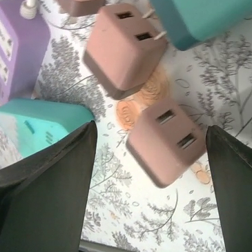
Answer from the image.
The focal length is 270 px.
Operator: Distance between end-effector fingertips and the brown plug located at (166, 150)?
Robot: ~0.014 m
